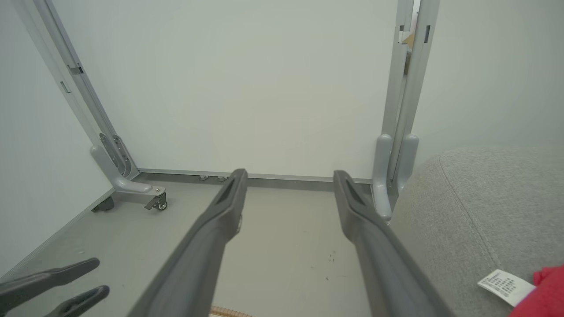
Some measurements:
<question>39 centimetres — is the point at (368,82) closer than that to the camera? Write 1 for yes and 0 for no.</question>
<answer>0</answer>
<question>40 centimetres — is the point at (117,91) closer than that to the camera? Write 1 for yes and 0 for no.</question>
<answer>0</answer>
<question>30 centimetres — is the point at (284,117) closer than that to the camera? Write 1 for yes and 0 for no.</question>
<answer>0</answer>
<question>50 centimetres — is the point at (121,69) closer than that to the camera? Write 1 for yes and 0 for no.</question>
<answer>0</answer>
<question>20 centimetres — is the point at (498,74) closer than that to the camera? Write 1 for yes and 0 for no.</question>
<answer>0</answer>
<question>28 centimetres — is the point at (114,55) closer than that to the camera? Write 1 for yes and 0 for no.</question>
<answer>0</answer>
